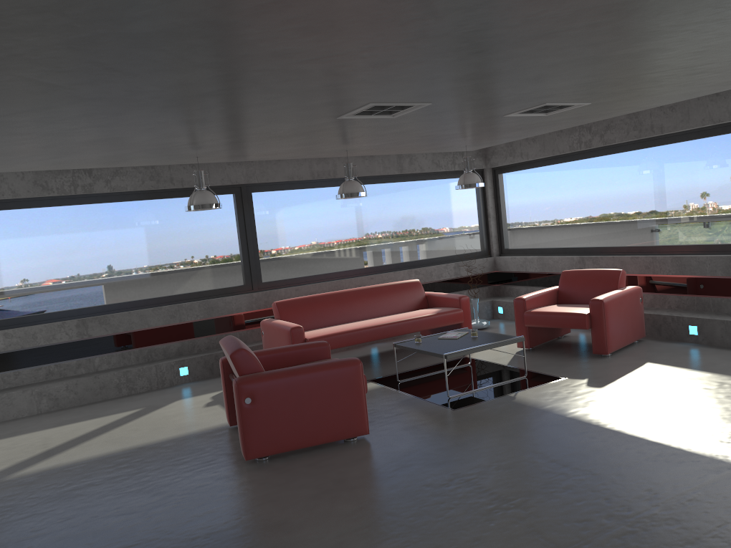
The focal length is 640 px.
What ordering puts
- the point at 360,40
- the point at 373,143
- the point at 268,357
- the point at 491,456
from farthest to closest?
the point at 373,143 → the point at 268,357 → the point at 491,456 → the point at 360,40

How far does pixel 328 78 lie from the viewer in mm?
3804

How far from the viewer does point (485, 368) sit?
7.14 m

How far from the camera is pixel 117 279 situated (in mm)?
8008

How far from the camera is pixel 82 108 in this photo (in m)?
3.92

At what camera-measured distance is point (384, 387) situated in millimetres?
6785

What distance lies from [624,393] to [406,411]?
1.96 meters

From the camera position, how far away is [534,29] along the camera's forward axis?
10.5ft

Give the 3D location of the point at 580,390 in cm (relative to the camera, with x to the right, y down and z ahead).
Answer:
(200, 109, 593)

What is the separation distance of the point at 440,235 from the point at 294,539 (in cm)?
726

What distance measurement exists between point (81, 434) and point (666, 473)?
5162mm

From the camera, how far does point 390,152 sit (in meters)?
8.36

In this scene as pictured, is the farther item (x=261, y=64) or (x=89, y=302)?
(x=89, y=302)

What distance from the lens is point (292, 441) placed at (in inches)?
196

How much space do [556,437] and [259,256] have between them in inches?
205

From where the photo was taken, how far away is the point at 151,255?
26.9 feet

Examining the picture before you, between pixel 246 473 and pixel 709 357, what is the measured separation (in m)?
4.91

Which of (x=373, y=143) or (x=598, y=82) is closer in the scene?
(x=598, y=82)

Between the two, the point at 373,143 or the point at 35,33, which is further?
the point at 373,143

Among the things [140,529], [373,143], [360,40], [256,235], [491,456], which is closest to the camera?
[360,40]

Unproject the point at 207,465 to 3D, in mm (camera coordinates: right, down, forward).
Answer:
(-1237, 1504, 4977)

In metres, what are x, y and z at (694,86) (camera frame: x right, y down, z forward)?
(2.85, -1.63, 5.50)

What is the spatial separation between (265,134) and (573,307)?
13.6ft
